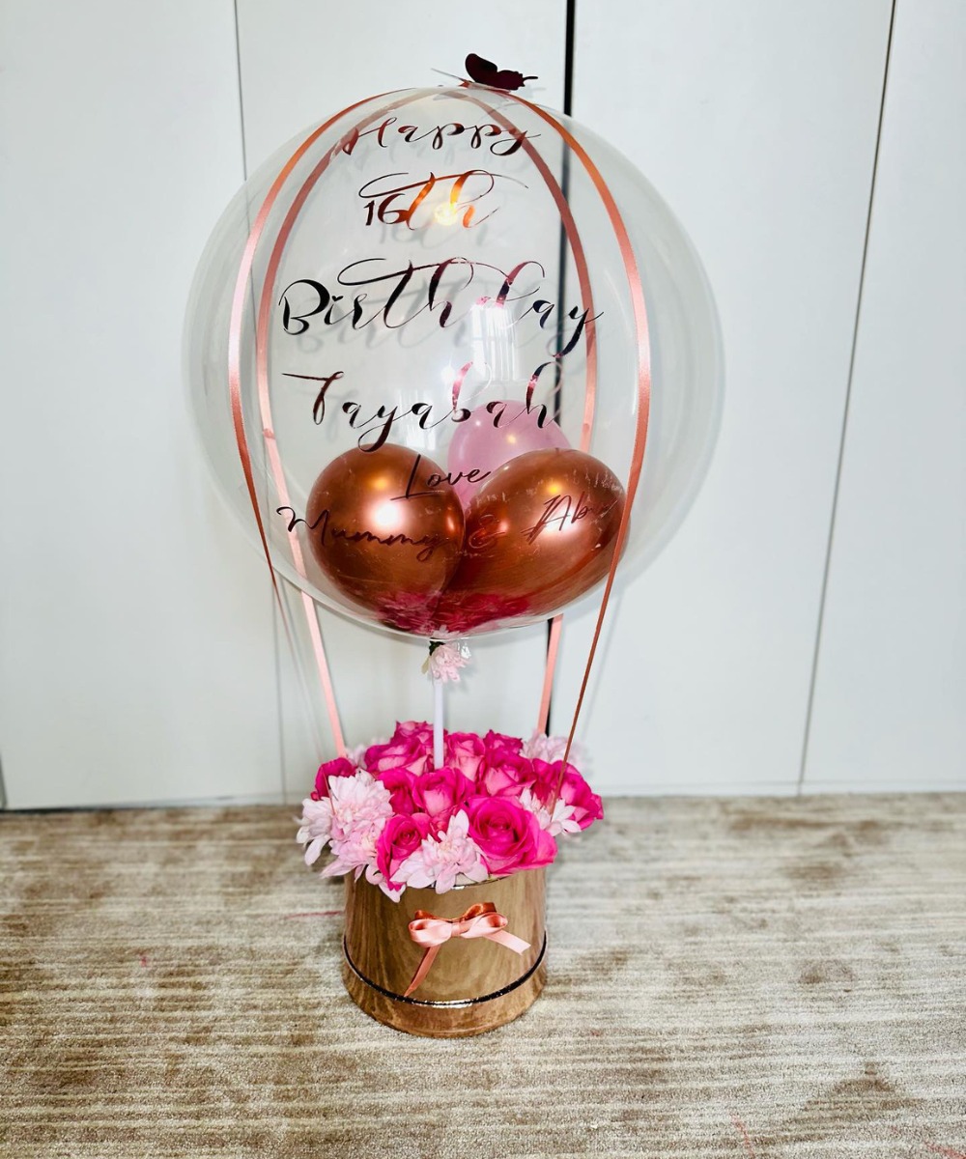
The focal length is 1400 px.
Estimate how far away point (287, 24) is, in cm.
137.6
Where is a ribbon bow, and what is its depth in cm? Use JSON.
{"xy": [458, 928], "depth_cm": 121.9}
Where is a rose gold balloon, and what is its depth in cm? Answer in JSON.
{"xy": [533, 540], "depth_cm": 110.5}
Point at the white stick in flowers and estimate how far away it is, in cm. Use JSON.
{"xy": [440, 676], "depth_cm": 124.2}
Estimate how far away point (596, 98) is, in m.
1.422
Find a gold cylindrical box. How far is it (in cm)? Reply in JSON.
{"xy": [456, 964], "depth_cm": 124.4}
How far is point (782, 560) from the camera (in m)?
1.582
